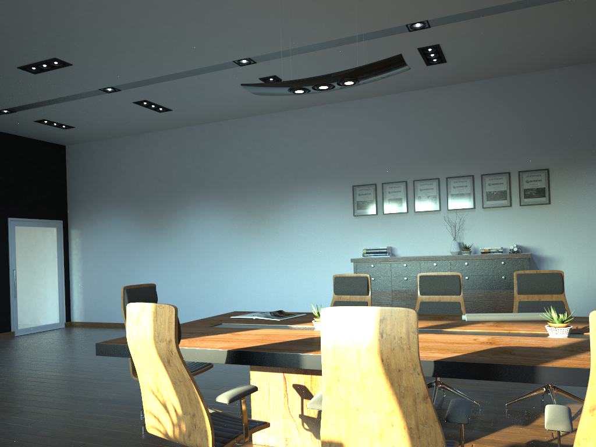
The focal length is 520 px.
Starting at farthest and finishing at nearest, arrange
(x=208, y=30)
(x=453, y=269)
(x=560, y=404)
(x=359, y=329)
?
(x=453, y=269), (x=208, y=30), (x=560, y=404), (x=359, y=329)

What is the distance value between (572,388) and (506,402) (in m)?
0.83

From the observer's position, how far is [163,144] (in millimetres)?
9611

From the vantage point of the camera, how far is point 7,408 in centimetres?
478

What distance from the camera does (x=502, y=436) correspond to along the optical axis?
143 inches

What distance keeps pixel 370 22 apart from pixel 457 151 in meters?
2.80

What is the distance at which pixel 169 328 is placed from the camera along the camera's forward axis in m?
2.43

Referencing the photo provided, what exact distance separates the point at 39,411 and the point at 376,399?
3777mm

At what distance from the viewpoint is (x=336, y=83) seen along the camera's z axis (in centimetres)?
362

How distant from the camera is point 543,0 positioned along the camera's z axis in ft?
16.5

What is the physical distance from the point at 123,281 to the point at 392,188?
18.1 ft

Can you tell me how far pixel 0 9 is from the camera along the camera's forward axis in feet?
15.8

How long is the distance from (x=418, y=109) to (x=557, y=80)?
186 centimetres

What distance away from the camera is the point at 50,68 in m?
6.33

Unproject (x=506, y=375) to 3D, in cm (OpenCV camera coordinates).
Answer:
(96, 59, 238)

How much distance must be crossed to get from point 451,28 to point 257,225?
4.47m

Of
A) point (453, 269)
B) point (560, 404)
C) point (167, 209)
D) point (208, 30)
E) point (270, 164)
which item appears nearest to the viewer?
point (560, 404)

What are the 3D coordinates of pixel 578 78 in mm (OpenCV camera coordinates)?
(3736, -2241, 6859)

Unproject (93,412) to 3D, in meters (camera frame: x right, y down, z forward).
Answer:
(-1.80, 1.46, 4.55)

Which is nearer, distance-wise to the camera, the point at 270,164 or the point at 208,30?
the point at 208,30

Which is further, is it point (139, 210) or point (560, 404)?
point (139, 210)

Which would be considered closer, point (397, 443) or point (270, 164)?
point (397, 443)

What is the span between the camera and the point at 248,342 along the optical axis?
10.5 feet
